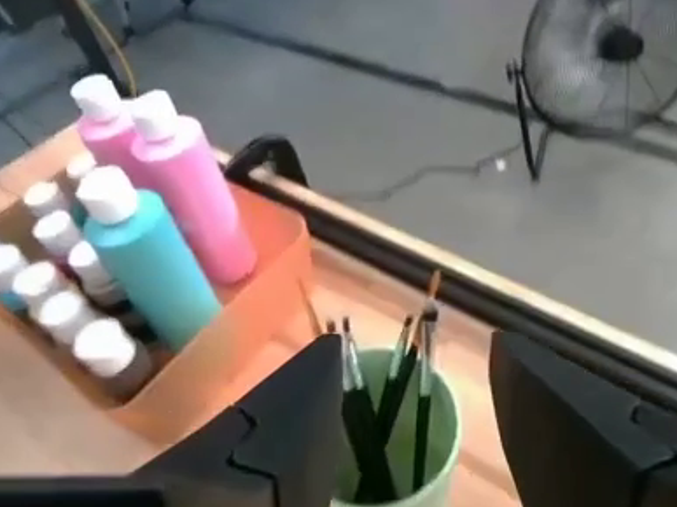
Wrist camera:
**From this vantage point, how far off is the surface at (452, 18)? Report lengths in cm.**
243.5

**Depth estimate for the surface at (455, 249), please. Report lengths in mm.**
1580

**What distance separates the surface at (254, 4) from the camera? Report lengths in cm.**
290.9

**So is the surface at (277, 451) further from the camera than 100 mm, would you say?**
nope

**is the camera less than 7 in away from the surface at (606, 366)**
nope

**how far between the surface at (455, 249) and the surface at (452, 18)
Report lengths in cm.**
133.5

